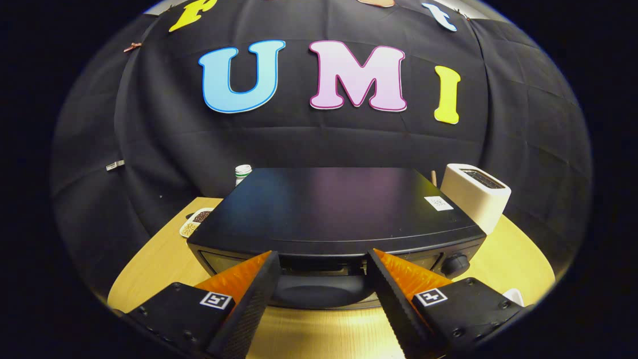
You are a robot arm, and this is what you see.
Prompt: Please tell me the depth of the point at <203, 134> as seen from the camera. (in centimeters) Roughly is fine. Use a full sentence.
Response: Measured from the camera, the point at <203, 134> is 59 centimeters away.

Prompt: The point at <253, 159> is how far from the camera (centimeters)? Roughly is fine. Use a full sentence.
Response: The camera is separated from the point at <253, 159> by 66 centimeters.

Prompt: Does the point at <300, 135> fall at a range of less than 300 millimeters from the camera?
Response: No.

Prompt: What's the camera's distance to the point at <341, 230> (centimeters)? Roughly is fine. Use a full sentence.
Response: Along the camera's viewing axis, the point at <341, 230> is 18 centimeters out.

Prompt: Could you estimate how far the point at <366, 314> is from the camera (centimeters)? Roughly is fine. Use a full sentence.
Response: The depth of the point at <366, 314> is 22 centimeters.

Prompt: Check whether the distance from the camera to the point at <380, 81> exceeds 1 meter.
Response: No.

